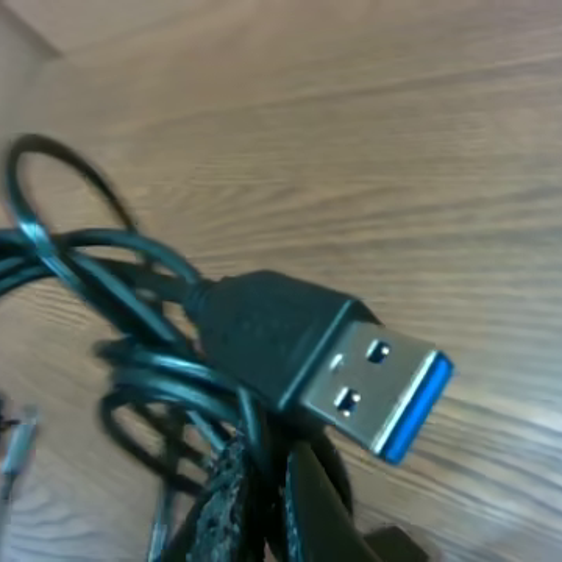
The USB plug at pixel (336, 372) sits 0.09 m from the camera.
